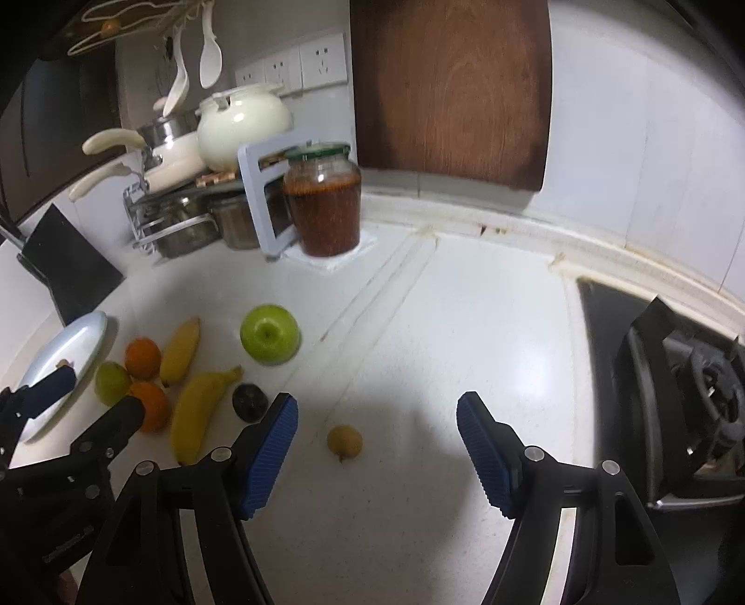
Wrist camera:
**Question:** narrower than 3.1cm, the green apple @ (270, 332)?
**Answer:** no

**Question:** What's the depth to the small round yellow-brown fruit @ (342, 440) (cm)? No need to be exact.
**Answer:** ~17cm

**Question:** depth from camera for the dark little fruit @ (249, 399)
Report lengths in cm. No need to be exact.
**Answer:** ~19cm

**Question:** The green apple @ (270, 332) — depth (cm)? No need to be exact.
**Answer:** ~22cm

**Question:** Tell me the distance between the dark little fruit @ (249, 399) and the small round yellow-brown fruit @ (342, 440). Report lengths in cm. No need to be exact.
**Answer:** ~8cm

